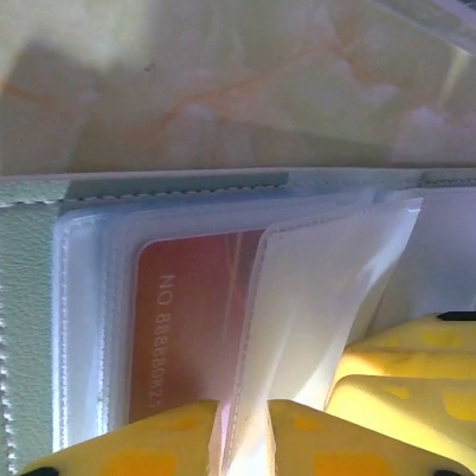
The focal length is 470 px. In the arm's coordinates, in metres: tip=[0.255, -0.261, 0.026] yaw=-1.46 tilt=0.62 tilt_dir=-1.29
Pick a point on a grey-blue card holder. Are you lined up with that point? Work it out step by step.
Grey-blue card holder: at (19, 321)
Where the gripper would land, going straight down: (233, 383)
Offset right in the picture ~ -0.036 m
Offset up in the picture ~ 0.025 m
Picture right, in the arm's axes = (cos(yaw), sin(yaw)) = (cos(-1.46), sin(-1.46)) = (0.111, -0.994)
Picture up, in the arm's axes = (-sin(yaw), cos(yaw)) = (0.994, 0.111)
Move = offset right * picture right + offset up * picture up = -0.036 * (0.111, -0.994) + 0.025 * (0.994, 0.111) = (0.021, 0.039) m
Target = tip + move = (0.255, -0.261) + (0.021, 0.039) = (0.276, -0.222) m
Distance to move = sqrt(0.021**2 + 0.039**2) = 0.044 m
Lined up (within 0.02 m)? 0.044 >= 0.02, so no
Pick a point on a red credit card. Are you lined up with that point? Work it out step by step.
Red credit card: at (185, 333)
Where the gripper would land, going straight down: (233, 383)
Offset right in the picture ~ -0.010 m
Offset up in the picture ~ 0.017 m
Picture right, in the arm's axes = (cos(yaw), sin(yaw)) = (cos(-1.46), sin(-1.46)) = (0.111, -0.994)
Picture up, in the arm's axes = (-sin(yaw), cos(yaw)) = (0.994, 0.111)
Move = offset right * picture right + offset up * picture up = -0.010 * (0.111, -0.994) + 0.017 * (0.994, 0.111) = (0.016, 0.012) m
Target = tip + move = (0.255, -0.261) + (0.016, 0.012) = (0.271, -0.249) m
Distance to move = sqrt(0.016**2 + 0.012**2) = 0.02000 m
Lined up (within 0.02 m)? 0.02000 >= 0.02, so no
